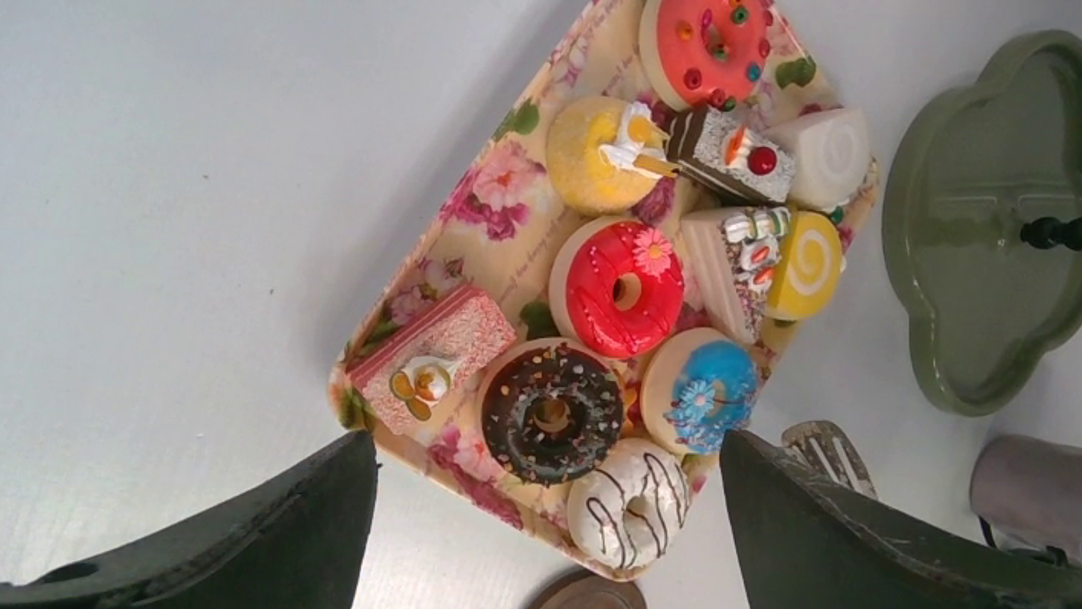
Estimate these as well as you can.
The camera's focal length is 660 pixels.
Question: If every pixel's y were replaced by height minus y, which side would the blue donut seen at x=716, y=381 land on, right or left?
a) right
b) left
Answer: a

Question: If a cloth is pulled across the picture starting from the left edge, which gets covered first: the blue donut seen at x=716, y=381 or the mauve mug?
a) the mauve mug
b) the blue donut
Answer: b

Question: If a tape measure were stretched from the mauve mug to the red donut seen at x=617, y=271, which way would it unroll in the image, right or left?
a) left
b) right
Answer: a

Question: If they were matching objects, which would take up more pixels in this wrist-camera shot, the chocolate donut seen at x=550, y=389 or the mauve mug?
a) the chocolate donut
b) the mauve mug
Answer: a

